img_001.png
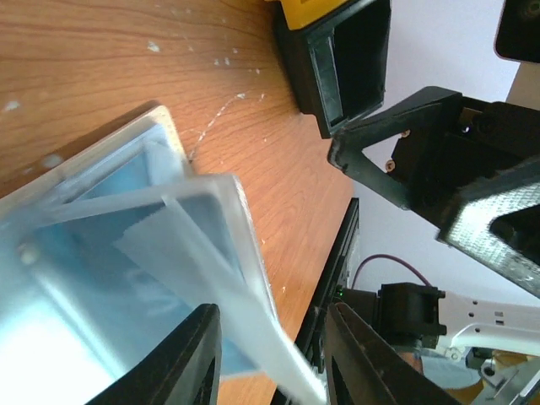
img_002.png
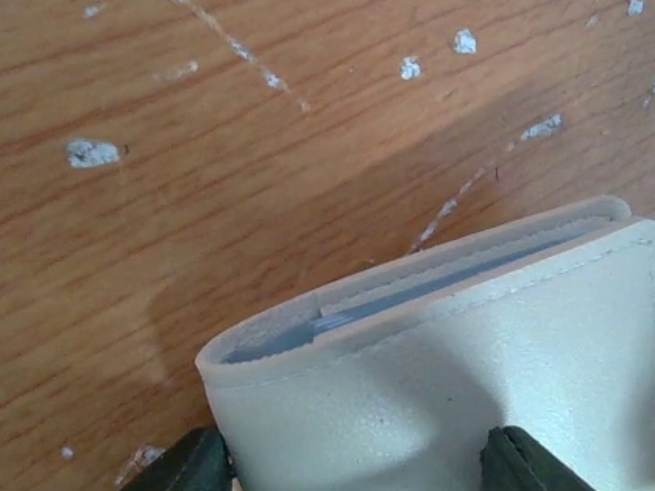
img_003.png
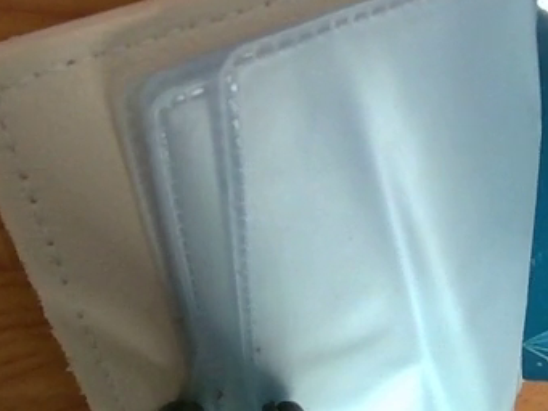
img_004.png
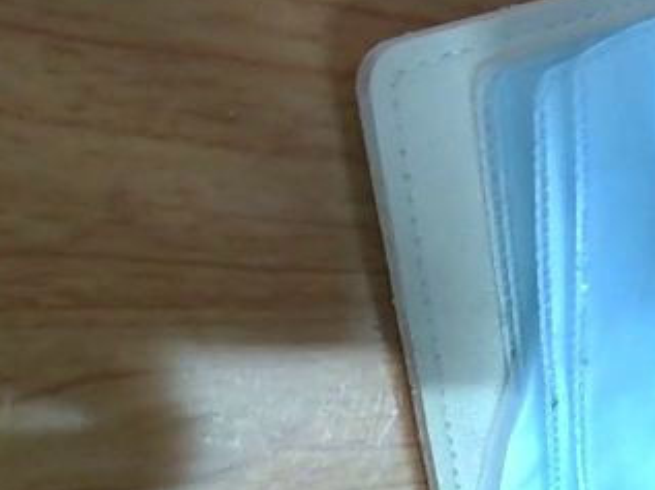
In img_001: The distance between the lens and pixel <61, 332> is 4.0 inches.
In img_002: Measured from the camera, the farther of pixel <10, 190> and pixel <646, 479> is pixel <646, 479>.
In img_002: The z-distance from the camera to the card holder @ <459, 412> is 3.5 inches.
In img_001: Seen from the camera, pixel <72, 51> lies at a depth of 4.2 inches.
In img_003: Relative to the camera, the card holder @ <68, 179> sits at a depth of 2.7 inches.
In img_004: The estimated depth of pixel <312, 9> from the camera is 3.6 inches.
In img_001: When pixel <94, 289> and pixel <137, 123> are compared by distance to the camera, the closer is pixel <94, 289>.
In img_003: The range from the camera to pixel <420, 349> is 4.4 inches.
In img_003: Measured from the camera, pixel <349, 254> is 3.6 inches away.
